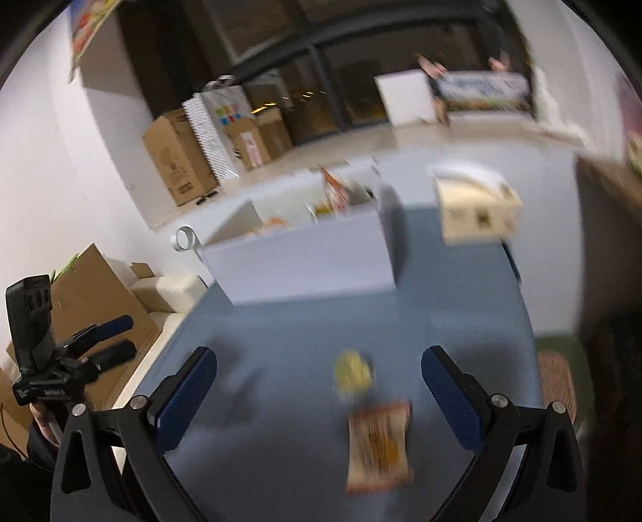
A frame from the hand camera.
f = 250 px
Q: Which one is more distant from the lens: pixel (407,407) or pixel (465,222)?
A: Pixel (465,222)
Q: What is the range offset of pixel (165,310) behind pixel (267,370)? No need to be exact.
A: 78 cm
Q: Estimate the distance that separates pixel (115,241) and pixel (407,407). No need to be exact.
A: 153 cm
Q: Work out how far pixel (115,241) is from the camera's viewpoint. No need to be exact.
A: 105 cm
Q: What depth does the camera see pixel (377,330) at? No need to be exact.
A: 28 cm
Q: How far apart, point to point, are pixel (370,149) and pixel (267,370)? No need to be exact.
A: 48 cm
